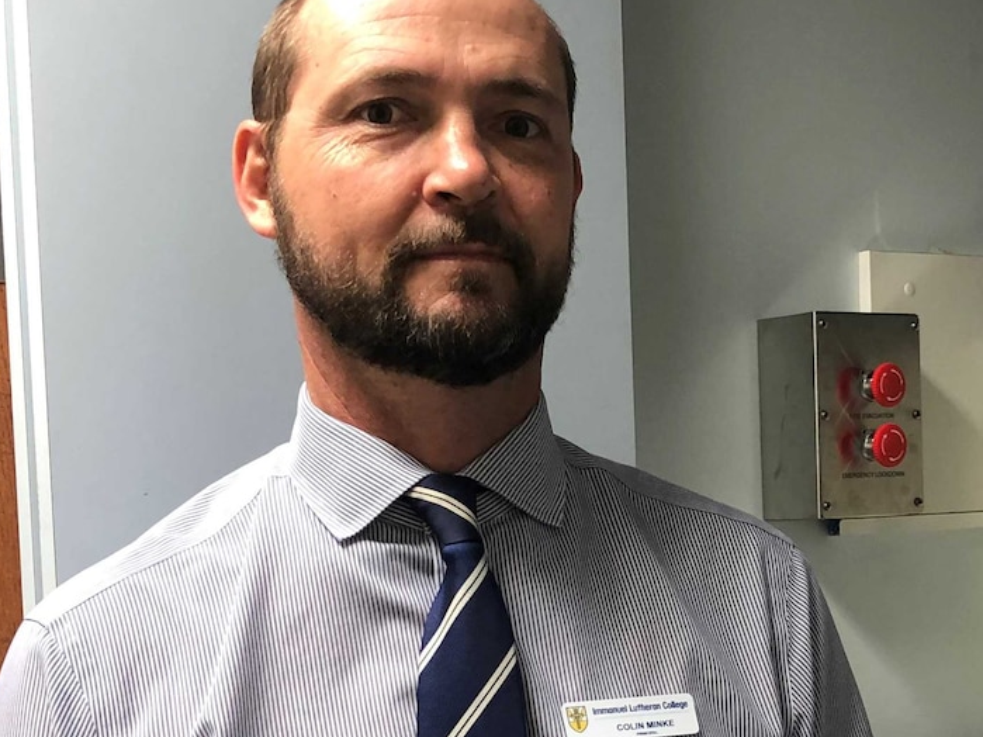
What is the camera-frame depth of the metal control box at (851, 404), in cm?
143.0
